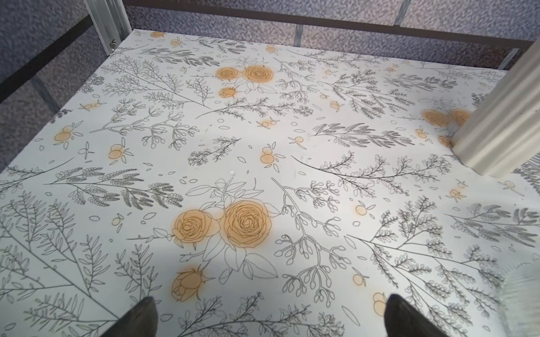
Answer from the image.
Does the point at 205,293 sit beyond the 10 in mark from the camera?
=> No.
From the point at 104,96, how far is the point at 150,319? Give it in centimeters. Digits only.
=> 24.8
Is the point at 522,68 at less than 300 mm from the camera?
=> Yes.
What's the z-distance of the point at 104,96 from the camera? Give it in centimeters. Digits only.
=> 25.5
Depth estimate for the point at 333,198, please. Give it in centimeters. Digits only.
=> 20.0
